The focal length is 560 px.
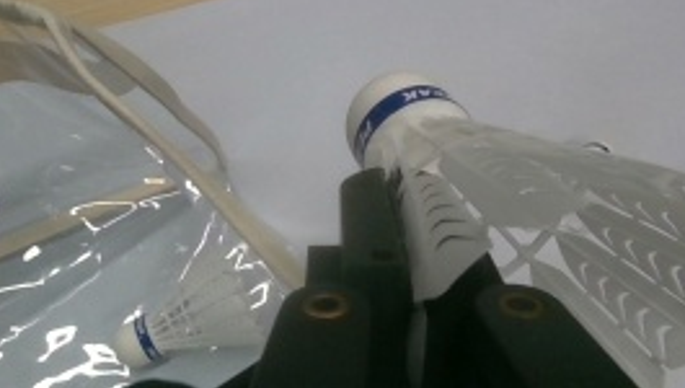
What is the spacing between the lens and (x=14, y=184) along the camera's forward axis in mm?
336

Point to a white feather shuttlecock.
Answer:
(513, 182)

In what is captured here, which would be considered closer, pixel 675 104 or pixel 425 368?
pixel 425 368

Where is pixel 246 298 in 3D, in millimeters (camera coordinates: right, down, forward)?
(-54, 59, 319)

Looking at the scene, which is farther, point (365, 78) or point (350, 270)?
point (365, 78)

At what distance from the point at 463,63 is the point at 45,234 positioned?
34.4 cm

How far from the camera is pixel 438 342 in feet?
0.258

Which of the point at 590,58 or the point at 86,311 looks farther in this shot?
the point at 590,58

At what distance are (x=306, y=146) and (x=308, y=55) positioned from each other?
0.258 ft

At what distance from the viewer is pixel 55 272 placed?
330 millimetres

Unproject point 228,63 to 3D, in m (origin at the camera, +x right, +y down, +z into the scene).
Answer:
(-0.085, -0.097, 0.415)

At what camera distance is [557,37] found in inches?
20.44

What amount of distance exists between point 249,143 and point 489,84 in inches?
8.45

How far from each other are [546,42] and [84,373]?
45.5cm

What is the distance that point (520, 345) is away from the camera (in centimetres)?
6.5

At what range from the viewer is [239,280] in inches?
12.81

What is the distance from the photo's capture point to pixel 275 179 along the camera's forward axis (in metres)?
0.391

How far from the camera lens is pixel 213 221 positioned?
0.368 metres
